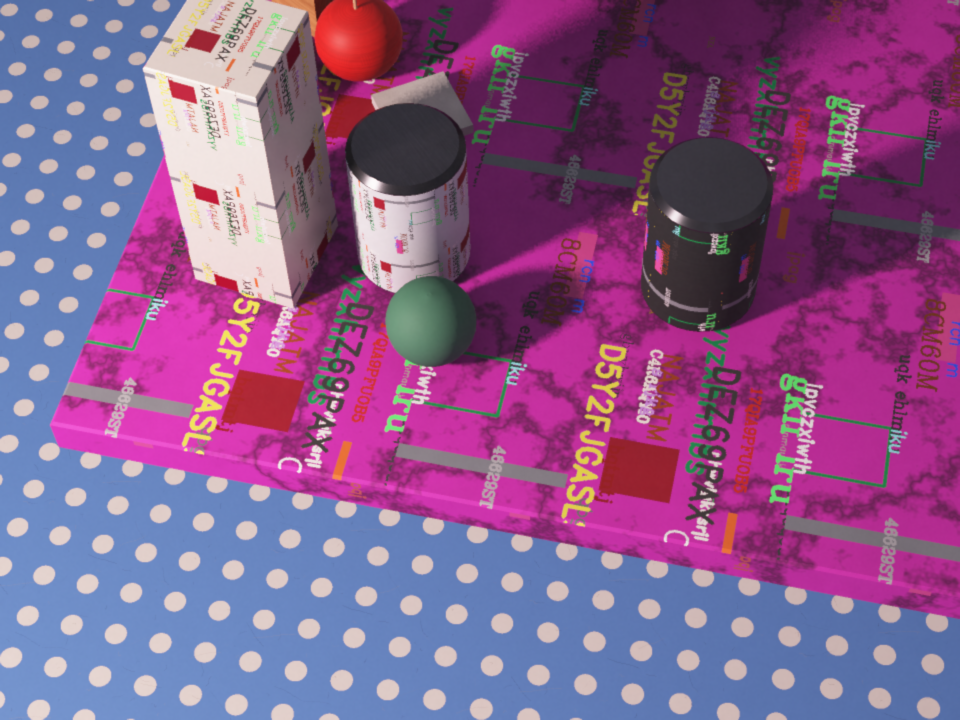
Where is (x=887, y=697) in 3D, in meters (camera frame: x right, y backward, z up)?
(0.432, -1.939, -0.358)

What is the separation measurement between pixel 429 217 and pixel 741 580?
1011 mm

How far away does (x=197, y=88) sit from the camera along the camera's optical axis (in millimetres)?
1029

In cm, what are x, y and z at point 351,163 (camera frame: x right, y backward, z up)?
(-7.8, -111.0, 11.9)

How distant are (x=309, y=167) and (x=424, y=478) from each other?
0.675 ft

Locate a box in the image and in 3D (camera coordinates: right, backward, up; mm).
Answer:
[245,144], at (-135, -1055, 124)

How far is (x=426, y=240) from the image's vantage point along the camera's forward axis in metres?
1.137

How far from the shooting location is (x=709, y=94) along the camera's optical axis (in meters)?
1.279

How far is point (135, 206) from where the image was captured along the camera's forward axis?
7.663 ft

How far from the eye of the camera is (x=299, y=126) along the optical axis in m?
1.095

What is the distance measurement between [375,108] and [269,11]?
229 mm

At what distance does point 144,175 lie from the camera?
93.09 inches

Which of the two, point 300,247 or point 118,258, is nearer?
point 300,247

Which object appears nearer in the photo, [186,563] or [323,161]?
[323,161]

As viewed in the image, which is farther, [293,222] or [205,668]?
[205,668]

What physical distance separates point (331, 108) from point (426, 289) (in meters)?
0.220

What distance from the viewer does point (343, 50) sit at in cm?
125.2

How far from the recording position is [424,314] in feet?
3.648

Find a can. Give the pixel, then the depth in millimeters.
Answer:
[409,194], 1097 millimeters
